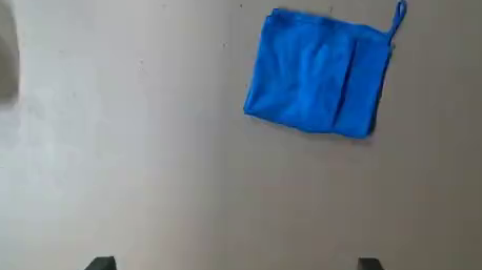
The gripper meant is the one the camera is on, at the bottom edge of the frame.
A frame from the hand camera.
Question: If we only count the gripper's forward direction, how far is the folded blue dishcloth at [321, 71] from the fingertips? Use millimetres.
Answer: 393 millimetres more.

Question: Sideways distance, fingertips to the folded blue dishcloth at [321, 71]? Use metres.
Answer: 0.08 metres right to line up with the folded blue dishcloth at [321, 71].

